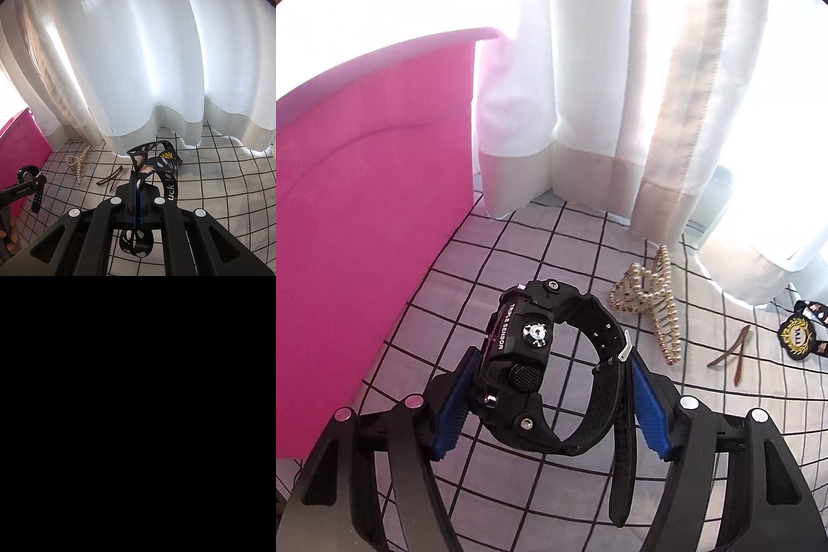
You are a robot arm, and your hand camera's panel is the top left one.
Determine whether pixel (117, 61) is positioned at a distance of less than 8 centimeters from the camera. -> no
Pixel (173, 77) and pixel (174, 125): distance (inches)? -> It comes to 5.3 inches.
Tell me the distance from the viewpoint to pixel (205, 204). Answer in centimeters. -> Maybe 18.0 centimeters.
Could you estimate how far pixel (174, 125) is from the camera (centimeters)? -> Its depth is about 31.4 centimeters.
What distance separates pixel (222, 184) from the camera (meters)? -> Maybe 0.195 meters.
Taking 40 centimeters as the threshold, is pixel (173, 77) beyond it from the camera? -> no
